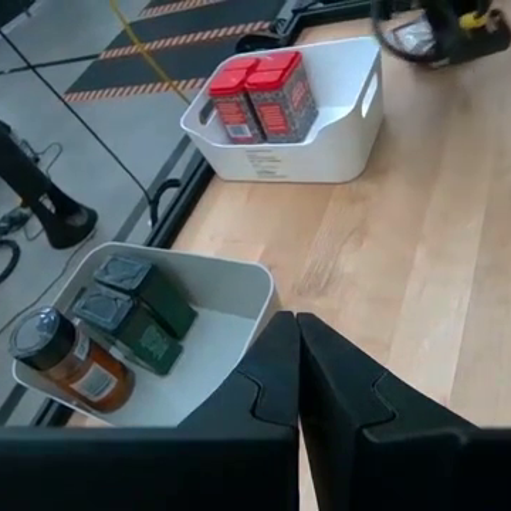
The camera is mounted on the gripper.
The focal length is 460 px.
**Question:** is the jar @ 48,345 thinner than 0.03 m across
(a) Yes (b) No
**Answer:** b

